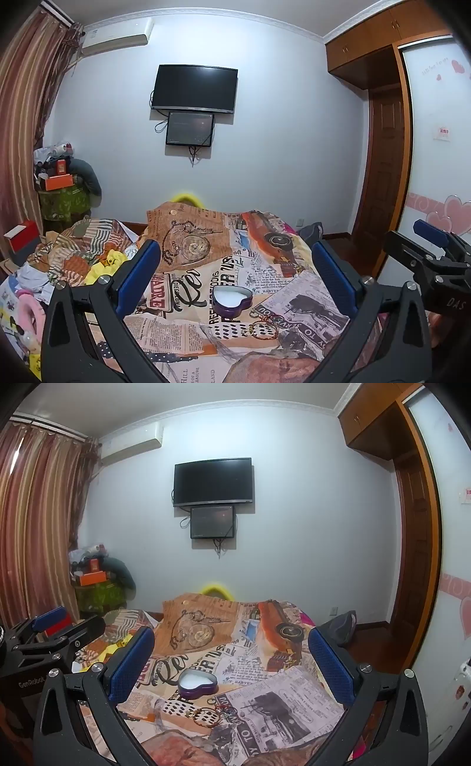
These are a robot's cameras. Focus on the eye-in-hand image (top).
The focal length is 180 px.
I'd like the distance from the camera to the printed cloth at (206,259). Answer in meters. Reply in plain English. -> It's 0.67 meters away.
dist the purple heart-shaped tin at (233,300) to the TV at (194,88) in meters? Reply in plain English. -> It comes to 1.54 meters.
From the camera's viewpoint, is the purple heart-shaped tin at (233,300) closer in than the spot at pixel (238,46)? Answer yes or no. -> yes
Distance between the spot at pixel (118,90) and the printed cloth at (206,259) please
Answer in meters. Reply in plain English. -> Straight line: 1.69 meters.
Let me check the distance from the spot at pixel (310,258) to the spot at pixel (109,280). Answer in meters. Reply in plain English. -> Best guess: 0.89 meters.
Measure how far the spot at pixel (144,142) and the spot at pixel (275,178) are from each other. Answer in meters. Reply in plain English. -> I get 1.29 meters.
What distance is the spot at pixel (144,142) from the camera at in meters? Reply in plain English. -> Looks like 1.44 meters.
